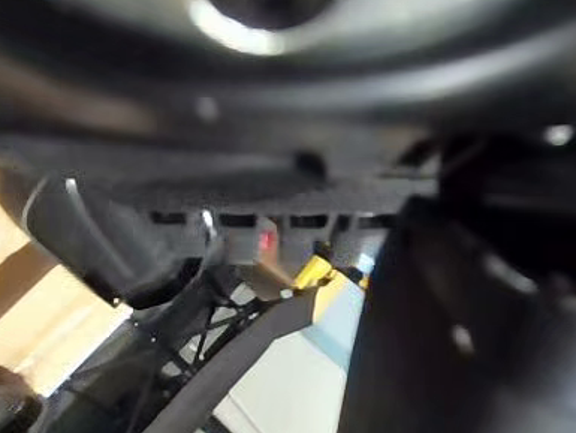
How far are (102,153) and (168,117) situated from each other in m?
0.01

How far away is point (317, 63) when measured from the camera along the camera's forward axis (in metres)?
0.05

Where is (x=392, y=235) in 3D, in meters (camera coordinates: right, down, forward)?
(0.014, 0.003, 0.062)

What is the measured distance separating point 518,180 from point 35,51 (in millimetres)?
54

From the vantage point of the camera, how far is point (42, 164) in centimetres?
6.1

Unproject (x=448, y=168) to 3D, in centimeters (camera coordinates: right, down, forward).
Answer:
(2.0, -0.6, 5.7)

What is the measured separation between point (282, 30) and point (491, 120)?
2.5cm

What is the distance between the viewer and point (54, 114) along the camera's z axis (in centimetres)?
5.4

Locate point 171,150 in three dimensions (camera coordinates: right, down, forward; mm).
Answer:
(-15, -8, 59)

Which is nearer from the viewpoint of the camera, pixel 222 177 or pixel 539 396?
pixel 539 396

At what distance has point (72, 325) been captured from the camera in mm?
410

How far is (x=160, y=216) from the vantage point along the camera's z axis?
0.09 m

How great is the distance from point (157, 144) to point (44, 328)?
39.9cm

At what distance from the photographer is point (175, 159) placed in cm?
6.1

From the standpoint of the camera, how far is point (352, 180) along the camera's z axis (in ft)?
0.21

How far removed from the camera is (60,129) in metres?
0.06

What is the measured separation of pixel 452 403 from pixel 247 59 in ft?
0.14

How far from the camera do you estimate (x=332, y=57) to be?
49 mm
